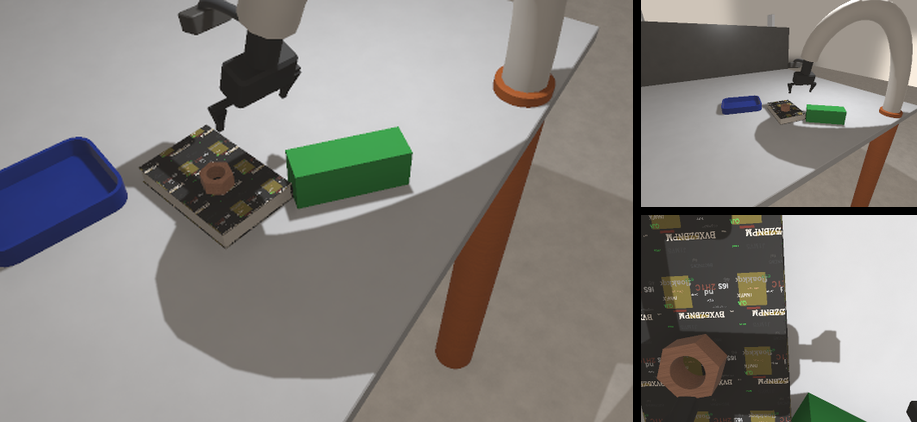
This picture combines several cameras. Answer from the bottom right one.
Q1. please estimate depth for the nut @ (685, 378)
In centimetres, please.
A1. 17.6 cm

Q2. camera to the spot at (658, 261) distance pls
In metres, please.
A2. 0.167 m

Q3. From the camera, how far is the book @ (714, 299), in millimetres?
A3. 171 mm

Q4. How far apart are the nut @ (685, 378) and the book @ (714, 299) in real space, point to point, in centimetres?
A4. 6.1 cm

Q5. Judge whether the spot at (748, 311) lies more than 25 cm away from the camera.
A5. nope

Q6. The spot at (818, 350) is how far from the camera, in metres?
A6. 0.204 m

